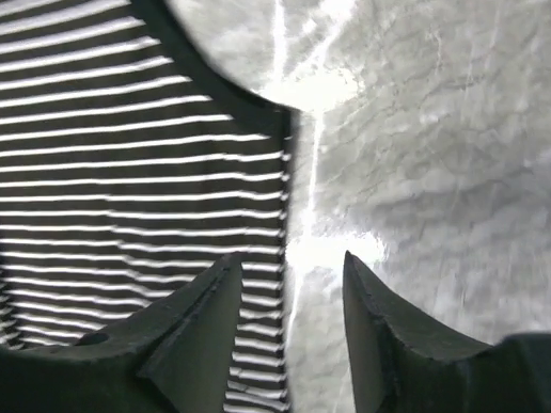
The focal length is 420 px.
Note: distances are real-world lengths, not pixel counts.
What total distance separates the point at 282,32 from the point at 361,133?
55 mm

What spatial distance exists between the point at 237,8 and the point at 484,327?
0.179 m

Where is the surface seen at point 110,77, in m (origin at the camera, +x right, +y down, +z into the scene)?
(-0.084, -0.066, 0.222)

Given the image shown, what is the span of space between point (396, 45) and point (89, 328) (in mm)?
252

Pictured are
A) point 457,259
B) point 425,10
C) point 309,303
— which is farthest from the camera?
point 309,303

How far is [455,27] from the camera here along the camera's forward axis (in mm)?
155

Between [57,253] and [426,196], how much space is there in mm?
228

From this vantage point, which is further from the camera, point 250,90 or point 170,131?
point 170,131

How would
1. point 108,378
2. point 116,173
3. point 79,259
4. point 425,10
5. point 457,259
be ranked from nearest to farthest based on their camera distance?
1. point 108,378
2. point 425,10
3. point 457,259
4. point 116,173
5. point 79,259

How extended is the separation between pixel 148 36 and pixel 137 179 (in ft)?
0.242

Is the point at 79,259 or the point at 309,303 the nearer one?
the point at 309,303

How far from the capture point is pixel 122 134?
22.9cm

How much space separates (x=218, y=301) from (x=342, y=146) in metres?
0.099

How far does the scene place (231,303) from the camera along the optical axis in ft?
0.426

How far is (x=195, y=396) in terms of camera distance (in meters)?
0.090

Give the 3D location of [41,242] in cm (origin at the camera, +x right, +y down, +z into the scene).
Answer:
(-14.9, 2.3, 27.7)

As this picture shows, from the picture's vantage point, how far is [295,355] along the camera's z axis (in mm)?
225

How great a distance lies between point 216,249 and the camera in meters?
0.225

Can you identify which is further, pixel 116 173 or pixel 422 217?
pixel 116 173

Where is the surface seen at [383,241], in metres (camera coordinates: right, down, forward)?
(0.049, 0.016, 0.188)

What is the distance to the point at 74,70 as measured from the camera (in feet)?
0.752

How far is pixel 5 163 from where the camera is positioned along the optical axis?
26.9cm

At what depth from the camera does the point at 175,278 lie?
0.792 ft
